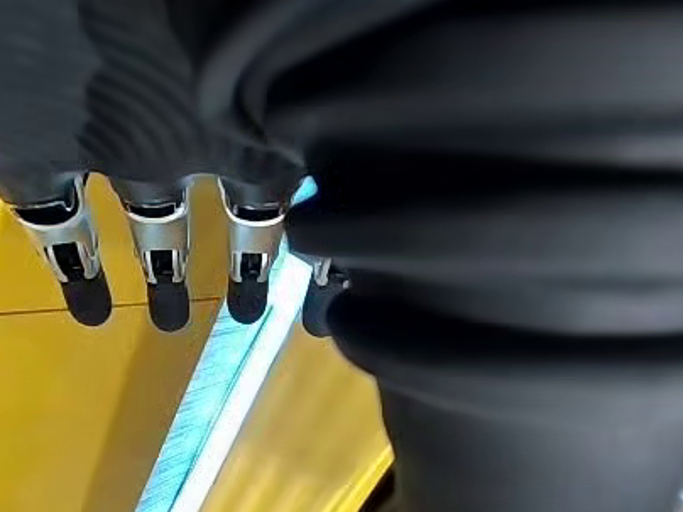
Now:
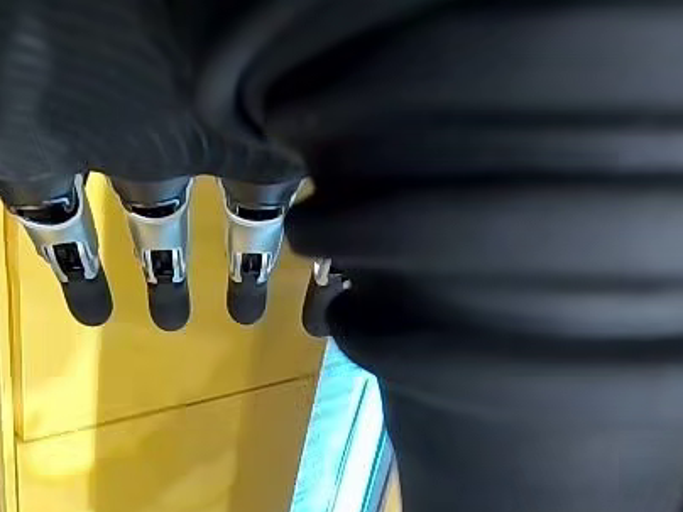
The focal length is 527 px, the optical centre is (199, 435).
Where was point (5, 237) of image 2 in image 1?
out of view
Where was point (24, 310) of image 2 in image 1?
out of view
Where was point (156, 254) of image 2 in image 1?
on the gripper
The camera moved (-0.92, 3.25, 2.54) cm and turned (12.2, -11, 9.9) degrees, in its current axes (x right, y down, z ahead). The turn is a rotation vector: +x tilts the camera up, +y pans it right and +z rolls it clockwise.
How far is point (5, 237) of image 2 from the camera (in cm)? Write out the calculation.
Match in image 1: out of view, so can't triangulate
Depth by eye ≈ 39.0 cm
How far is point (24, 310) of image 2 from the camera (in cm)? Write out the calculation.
Match in image 1: out of view, so can't triangulate
Depth by eye ≈ 40.9 cm
